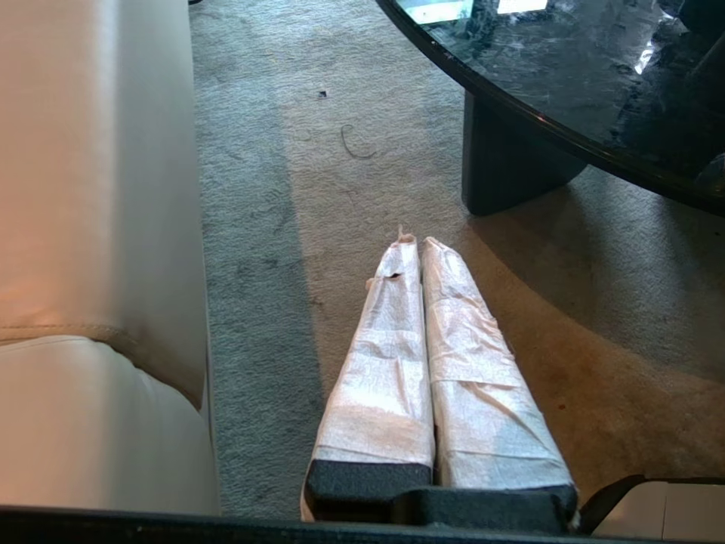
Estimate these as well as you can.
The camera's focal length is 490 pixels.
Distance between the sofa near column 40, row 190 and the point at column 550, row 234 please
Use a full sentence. Between the sofa near column 40, row 190 and the point at column 550, row 234, the distance is 29.5 inches.
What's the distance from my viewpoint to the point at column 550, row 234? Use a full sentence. From where the picture was taken, the point at column 550, row 234 is about 33.7 inches away.
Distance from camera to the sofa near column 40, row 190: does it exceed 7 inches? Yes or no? Yes.
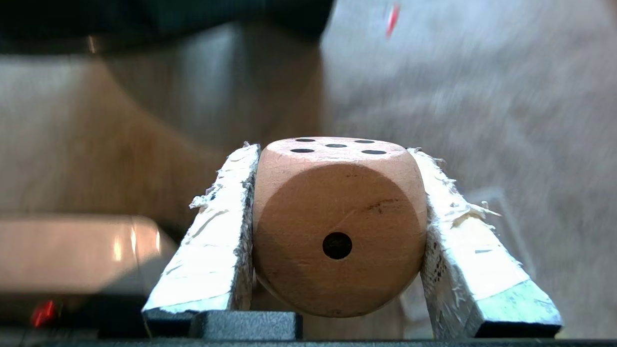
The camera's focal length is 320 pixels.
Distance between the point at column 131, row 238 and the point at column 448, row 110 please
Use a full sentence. Between the point at column 131, row 238 and the point at column 448, row 110, the distance is 26.9 inches.
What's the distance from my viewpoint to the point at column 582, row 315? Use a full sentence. From where the picture was taken, the point at column 582, row 315 is about 25.2 inches away.
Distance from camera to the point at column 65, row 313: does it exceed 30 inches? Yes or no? No.
